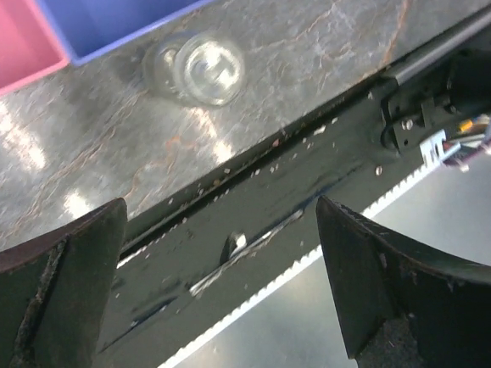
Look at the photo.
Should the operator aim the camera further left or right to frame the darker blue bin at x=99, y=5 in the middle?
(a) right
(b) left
b
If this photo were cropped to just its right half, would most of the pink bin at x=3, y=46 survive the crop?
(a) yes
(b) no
b
